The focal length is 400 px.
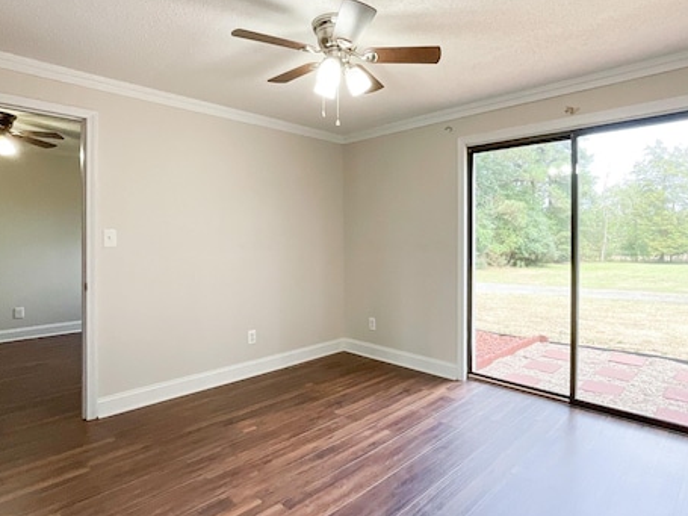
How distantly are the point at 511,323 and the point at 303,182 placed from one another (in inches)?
99.4

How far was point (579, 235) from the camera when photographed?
2930 millimetres

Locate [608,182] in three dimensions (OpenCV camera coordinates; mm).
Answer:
(1971, -561, 2801)

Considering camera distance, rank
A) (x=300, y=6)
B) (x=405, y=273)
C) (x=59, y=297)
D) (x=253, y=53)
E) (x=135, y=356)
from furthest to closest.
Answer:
(x=59, y=297) > (x=405, y=273) > (x=135, y=356) > (x=253, y=53) > (x=300, y=6)

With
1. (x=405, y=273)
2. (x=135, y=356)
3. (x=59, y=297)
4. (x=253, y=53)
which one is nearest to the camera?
(x=253, y=53)

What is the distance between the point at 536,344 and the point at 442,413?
1.27 meters

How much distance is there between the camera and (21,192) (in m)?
5.55

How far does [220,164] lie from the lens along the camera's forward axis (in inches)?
145

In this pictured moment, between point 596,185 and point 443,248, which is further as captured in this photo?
point 443,248

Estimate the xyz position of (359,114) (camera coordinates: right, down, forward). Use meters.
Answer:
(0.16, -1.35, 3.75)

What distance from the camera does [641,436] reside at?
2.43 meters

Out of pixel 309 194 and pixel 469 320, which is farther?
pixel 309 194

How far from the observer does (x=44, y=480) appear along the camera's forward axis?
2290 mm

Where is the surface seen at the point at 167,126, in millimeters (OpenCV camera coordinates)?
(-1420, -1071, 3385)

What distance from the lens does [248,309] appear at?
3.91m

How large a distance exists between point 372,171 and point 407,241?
2.92 ft

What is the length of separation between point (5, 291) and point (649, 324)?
6982 mm

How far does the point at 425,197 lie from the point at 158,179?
7.67 ft

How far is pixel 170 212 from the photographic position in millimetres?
3422

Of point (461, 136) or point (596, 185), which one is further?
point (461, 136)

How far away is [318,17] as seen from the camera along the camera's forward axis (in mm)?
2069

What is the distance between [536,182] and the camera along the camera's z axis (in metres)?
3.21

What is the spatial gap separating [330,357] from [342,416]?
4.90 feet
